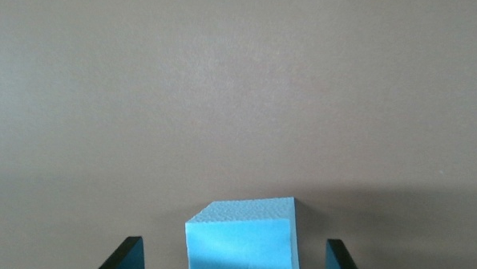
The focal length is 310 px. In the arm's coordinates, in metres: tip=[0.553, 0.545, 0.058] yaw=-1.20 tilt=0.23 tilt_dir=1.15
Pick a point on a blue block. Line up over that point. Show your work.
Blue block: pixel (244, 260)
Where the gripper would land: (237, 245)
Gap right in the image ≈ 0.006 m
Gap up in the image ≈ -0.004 m
Image right, in the arm's axes = (cos(yaw), sin(yaw)) = (cos(-1.20), sin(-1.20)) = (0.362, -0.932)
Image up, in the arm's axes = (-sin(yaw), cos(yaw)) = (0.932, 0.362)
Move = gap right × image right + gap up × image up = 0.006 × (0.362, -0.932) + (-0.004) × (0.932, 0.362) = (-0.002, -0.007) m
Goal = tip + move = (0.553, 0.545) + (-0.002, -0.007) = (0.551, 0.538) m
Distance to move = √((-0.002)² + (-0.007)²) = 0.007 m
Lined up to begin with (within 0.02 m)? 0.007 < 0.02, so yes
